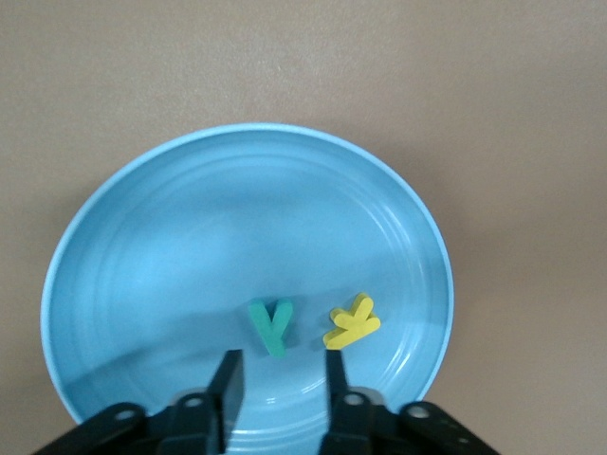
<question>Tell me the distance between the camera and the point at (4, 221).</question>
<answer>169mm</answer>
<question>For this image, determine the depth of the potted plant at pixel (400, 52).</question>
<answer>I can't spot any potted plant.</answer>
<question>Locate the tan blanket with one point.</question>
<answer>I don't see the tan blanket anywhere in the frame.</answer>
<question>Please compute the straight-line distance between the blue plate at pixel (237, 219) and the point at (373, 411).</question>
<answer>106mm</answer>
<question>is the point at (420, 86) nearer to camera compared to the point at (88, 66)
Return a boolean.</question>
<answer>False</answer>
